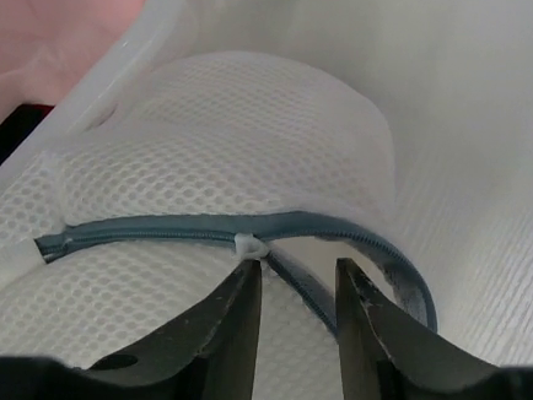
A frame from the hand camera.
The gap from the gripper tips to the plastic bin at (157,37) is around 95 mm.
